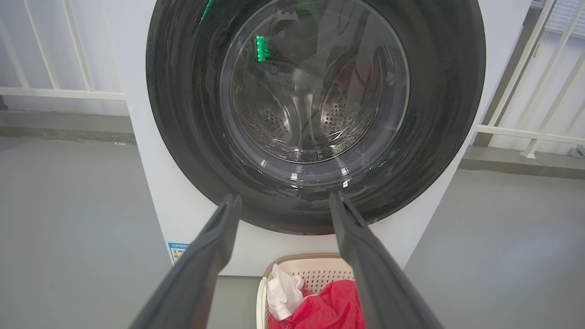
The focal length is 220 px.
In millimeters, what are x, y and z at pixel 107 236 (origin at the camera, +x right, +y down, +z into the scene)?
(-541, 226, 634)

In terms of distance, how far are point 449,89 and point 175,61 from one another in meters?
0.372

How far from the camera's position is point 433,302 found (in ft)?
1.739

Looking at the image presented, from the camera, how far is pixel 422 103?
321mm

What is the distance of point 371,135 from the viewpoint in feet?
1.283

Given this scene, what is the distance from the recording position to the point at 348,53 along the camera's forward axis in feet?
1.073

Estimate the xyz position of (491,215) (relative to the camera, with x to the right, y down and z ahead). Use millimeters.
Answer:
(794, 223, 859)

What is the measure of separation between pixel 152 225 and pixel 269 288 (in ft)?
1.520

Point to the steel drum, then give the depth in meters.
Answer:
[311, 110], 0.386 meters

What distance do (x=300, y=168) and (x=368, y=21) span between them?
256 millimetres

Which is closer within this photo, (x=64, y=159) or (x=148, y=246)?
(x=148, y=246)

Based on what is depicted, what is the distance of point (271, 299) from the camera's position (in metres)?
0.412

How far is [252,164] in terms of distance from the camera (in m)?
0.393

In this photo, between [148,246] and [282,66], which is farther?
[148,246]

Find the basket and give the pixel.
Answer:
(316,272)

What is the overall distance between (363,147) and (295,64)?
0.614ft

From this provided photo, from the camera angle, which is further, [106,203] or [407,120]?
[106,203]

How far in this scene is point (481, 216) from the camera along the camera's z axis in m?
0.850

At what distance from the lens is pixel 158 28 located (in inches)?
10.30
